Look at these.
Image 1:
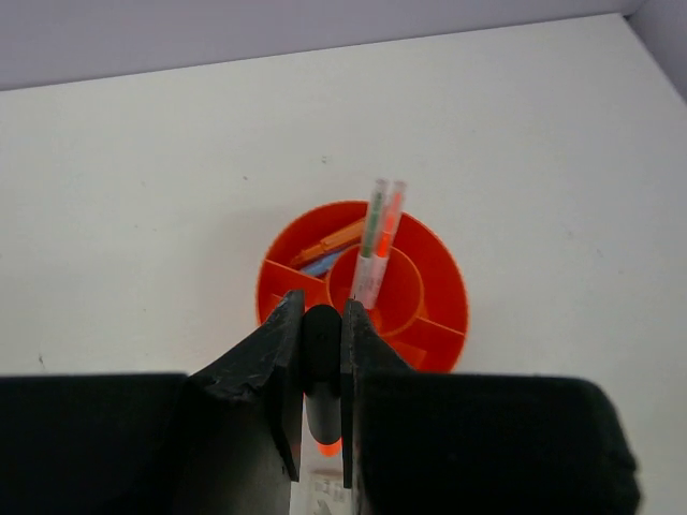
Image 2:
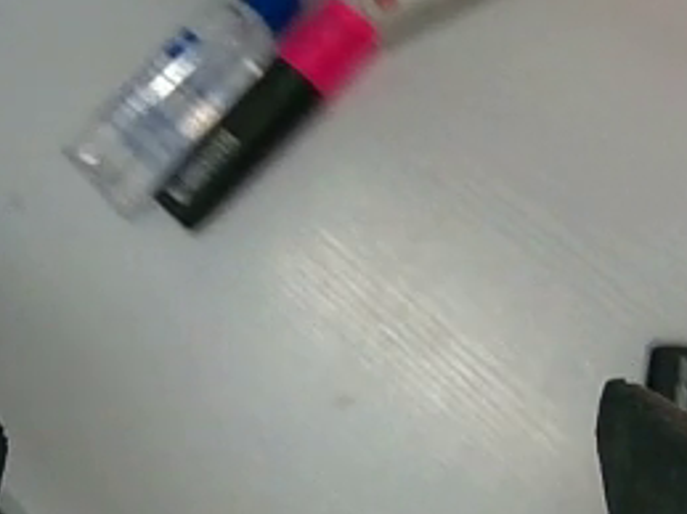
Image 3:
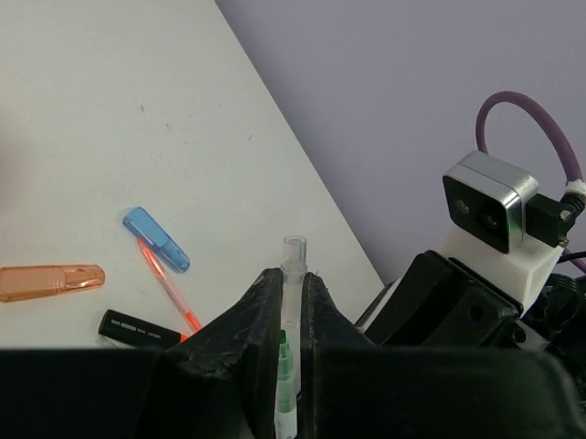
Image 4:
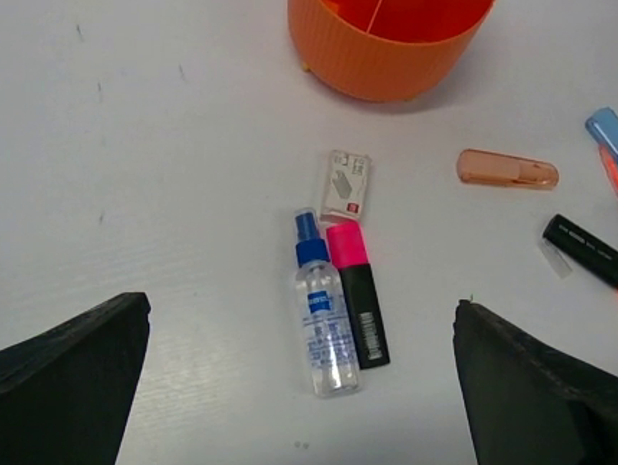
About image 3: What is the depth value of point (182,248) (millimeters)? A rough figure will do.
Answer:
480 millimeters or so.
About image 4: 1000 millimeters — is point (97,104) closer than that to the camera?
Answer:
Yep
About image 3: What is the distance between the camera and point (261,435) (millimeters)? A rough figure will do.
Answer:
It's about 90 millimeters away.
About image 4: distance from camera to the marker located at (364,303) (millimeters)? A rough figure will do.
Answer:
397 millimeters or so.
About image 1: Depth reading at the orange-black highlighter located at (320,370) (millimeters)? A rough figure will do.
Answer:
That's 113 millimeters.
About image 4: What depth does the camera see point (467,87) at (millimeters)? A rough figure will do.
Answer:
It's about 483 millimeters away.
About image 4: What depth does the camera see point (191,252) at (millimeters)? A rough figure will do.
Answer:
That's 405 millimeters.
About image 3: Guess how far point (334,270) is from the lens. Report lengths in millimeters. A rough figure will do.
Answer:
Its depth is about 670 millimeters.
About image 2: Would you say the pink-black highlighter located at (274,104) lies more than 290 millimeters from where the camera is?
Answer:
Yep
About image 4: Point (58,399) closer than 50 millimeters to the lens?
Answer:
Nope
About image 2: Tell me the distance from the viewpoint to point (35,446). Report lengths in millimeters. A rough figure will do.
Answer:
It's 388 millimeters away.
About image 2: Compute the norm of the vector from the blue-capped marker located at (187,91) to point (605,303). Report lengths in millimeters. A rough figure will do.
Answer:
Roughly 173 millimeters in a straight line.
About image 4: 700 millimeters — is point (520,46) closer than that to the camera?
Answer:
Yep
